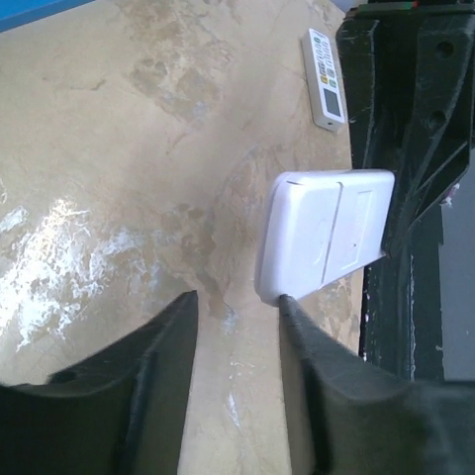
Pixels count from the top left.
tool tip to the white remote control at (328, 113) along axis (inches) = 13.4
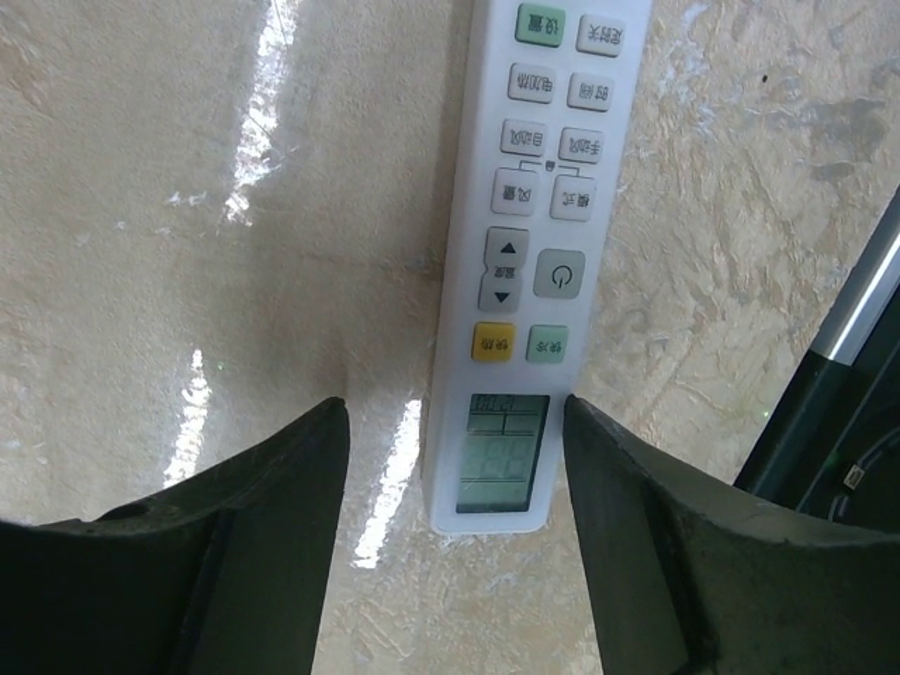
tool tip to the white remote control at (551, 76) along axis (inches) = 1.6
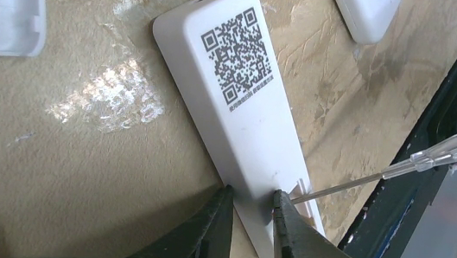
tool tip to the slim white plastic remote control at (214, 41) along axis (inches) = 0.6
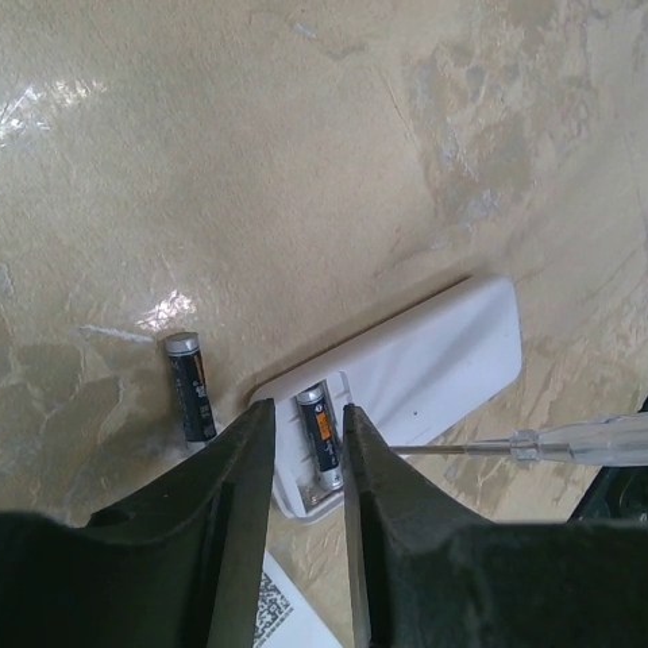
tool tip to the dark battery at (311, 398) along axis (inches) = 0.9
